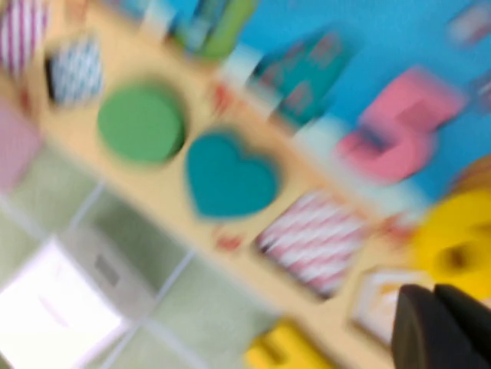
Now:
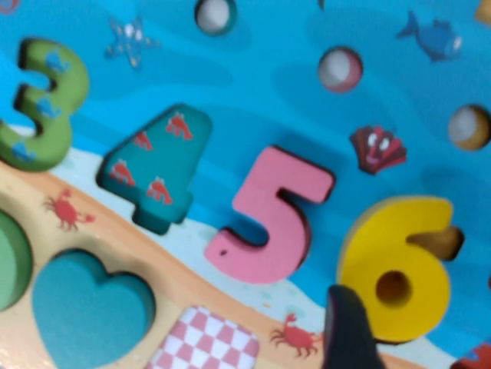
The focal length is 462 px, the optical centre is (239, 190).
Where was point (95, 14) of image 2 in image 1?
out of view
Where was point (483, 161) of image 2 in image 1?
out of view
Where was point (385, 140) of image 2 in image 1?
out of view
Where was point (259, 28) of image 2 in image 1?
out of view
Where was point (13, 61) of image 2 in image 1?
out of view
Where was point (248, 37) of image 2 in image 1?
out of view
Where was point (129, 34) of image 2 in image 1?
out of view
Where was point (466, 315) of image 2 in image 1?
out of view
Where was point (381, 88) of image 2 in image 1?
out of view
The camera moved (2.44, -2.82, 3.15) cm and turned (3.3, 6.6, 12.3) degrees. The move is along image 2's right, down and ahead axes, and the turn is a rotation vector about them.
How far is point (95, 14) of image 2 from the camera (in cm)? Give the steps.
Same point in image 1: out of view, so can't triangulate
Estimated depth: about 13.6 cm
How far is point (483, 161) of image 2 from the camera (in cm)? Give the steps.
Same point in image 1: out of view, so can't triangulate
Estimated depth: about 13.0 cm
